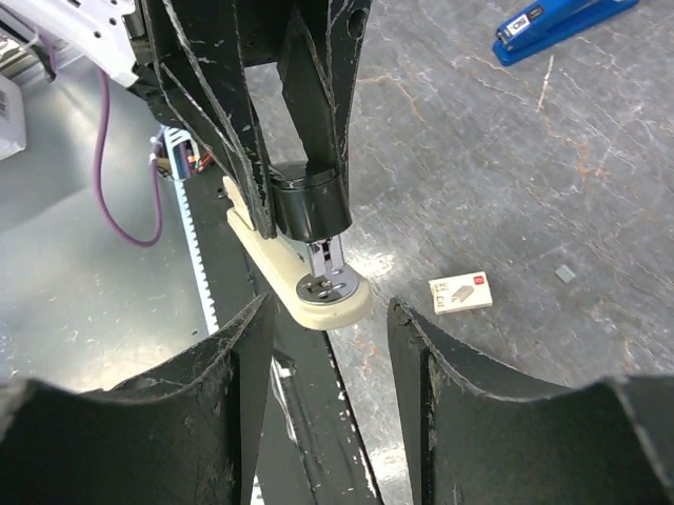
**Question:** From this vantage point, how far off is pixel (423, 194)? (Unit: mm)
**Answer:** ~441 mm.

**Question:** I'd like the distance from the camera to pixel (535, 194). (Unit: mm)
**Answer:** ~409 mm.

**Question:** Tell me the distance from the camera to pixel (358, 135). (Unit: mm)
**Answer:** ~479 mm.

**Question:** What's the z-distance of pixel (416, 229) from the camera? (Unit: mm)
**Answer:** ~434 mm.

